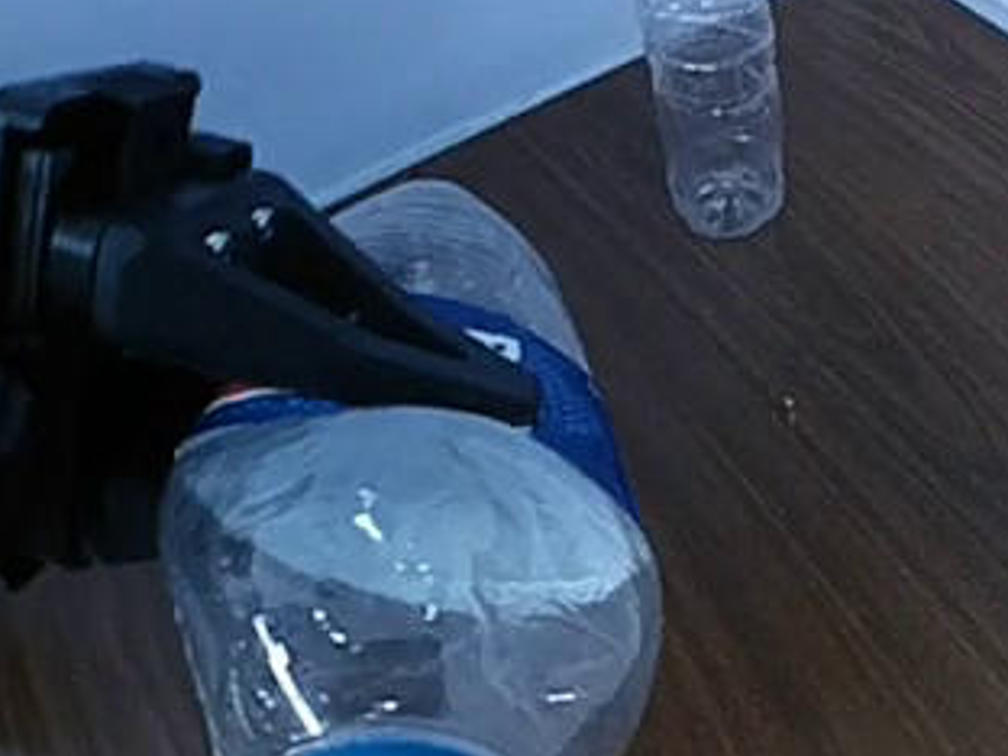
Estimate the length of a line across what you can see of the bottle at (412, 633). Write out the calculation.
Real size: about 6.0 cm
Opposite edges: (192, 661), (657, 603)
Size in pixels = sqrt((657 - 192)^2 + (661 - 603)^2) = 469 px
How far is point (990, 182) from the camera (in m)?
0.53
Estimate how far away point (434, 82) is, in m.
0.72
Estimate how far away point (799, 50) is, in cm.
64.7
